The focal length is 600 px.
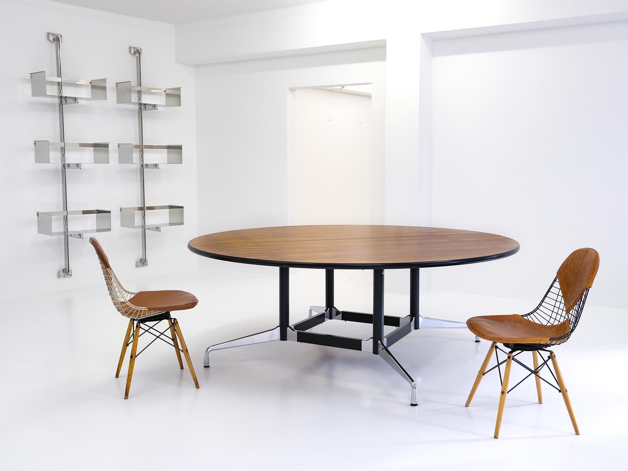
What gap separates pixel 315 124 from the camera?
807 cm

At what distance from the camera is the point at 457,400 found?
9.83 feet

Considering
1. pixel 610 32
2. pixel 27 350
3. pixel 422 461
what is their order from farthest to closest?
pixel 610 32 → pixel 27 350 → pixel 422 461

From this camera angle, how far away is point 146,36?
639cm

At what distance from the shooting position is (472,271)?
5513mm

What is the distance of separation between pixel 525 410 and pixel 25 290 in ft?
14.9

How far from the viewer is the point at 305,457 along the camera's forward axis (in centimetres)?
244

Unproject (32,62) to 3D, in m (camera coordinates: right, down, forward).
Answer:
(-2.53, -1.55, 5.46)

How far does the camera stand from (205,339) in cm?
411

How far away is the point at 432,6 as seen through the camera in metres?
5.13

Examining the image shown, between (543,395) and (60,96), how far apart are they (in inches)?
187

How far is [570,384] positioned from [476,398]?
1.91 ft

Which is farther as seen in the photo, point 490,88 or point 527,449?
point 490,88

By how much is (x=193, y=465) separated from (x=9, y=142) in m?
4.09

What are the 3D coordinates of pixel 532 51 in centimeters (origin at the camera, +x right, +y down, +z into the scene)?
(185, -156, 504)

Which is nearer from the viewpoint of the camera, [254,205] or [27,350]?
[27,350]

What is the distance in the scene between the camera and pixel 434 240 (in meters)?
3.46

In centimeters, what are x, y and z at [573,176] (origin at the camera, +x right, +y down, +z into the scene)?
(217, -49, 498)

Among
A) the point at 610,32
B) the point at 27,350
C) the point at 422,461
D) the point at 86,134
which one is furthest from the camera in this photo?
the point at 86,134

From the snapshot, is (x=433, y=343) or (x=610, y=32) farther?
(x=610, y=32)

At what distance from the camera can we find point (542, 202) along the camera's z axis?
16.9 ft

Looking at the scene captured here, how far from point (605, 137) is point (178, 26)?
4514mm

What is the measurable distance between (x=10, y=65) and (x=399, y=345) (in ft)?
13.6
